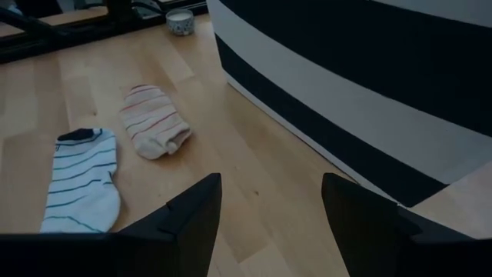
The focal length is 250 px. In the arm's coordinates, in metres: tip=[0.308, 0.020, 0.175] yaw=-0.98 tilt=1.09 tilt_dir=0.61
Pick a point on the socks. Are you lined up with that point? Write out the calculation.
Socks: at (156, 123)
Going straight down, the gripper lands: below the image
Gap right in the image ≈ -0.141 m
Gap up in the image ≈ 0.186 m
Image right, in the arm's axes = (cos(yaw), sin(yaw)) = (cos(-0.98), sin(-0.98)) = (0.557, -0.830)
Image up, in the arm's axes = (-sin(yaw), cos(yaw)) = (0.830, 0.557)
Move = gap right × image right + gap up × image up = -0.141 × (0.557, -0.830) + 0.186 × (0.830, 0.557) = (0.076, 0.221) m
Target = tip + move = (0.308, 0.020) + (0.076, 0.221) = (0.384, 0.241) m
Length of the move = √(0.076² + 0.221²) = 0.234 m
Lined up (within 0.02 m)? 0.234 ≥ 0.02, so no
